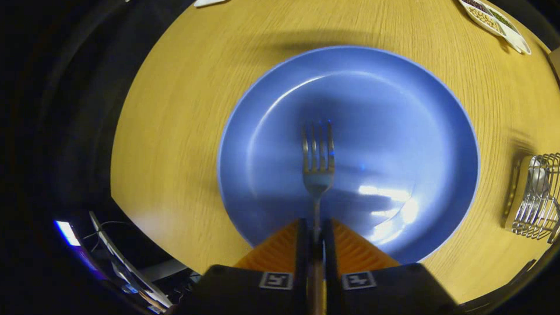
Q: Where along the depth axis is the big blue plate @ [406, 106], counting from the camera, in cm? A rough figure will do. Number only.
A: 13
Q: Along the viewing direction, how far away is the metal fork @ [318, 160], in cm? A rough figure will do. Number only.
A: 15
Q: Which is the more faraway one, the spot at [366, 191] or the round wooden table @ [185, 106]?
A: round wooden table @ [185, 106]
